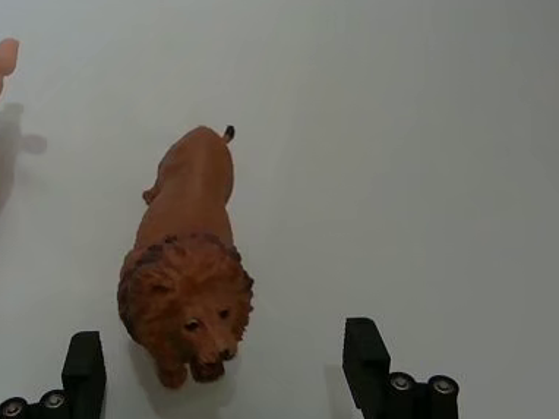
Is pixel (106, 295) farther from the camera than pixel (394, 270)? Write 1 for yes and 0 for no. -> 0
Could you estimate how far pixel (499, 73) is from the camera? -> Around 0.33 m.
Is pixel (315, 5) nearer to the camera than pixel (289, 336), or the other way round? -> Pixel (289, 336).
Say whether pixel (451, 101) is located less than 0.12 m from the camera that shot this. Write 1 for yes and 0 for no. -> 0
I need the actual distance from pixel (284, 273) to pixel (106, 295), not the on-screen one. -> Around 0.06 m.
